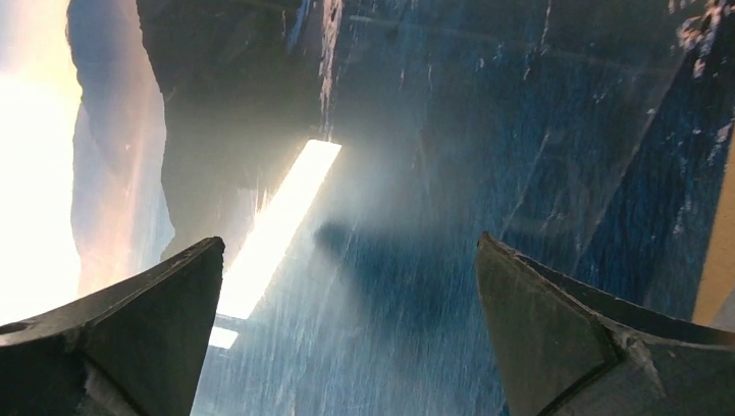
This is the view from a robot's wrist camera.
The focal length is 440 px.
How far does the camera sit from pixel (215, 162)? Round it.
21 cm

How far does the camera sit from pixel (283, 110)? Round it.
19 cm

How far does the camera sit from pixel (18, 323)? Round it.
8 cm

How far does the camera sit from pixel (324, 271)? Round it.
19 cm

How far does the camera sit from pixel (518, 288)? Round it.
11 cm

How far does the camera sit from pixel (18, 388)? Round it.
6 cm

